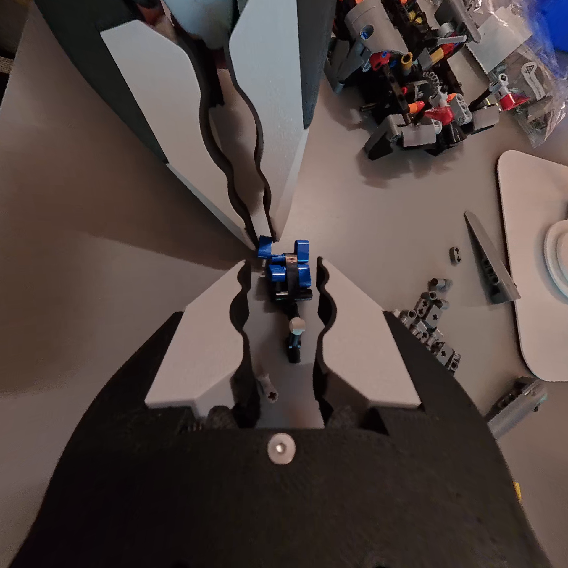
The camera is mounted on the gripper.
1. What's the z-distance of the larger part-built model seen at column 415, row 92 from the camera? Use m. Roughly is fine. Leave out the unit.
0.19
2. how much further is the grey bench seen at column 369, row 215 than the pale grey knob seen at column 297, row 325 from the cam
Use m. Roughly is fine. Leave out the unit.
0.05
3. Of the two, pixel column 375, row 212 and the loose grey pin seen at column 268, row 387, which is closest to the camera?
loose grey pin seen at column 268, row 387
4. How far away does pixel column 498, row 305 sit from the point where this was shot? Use m. Roughly is fine. Leave out the unit.
0.21
5. How far away does pixel column 77, row 343 sit from the point where this was shot? Use m. Roughly is fine. Leave out the unit.
0.13
6. Can you tell how far pixel column 269, row 247 is from the camera? Use m. Roughly is fine. Leave out the unit.
0.15
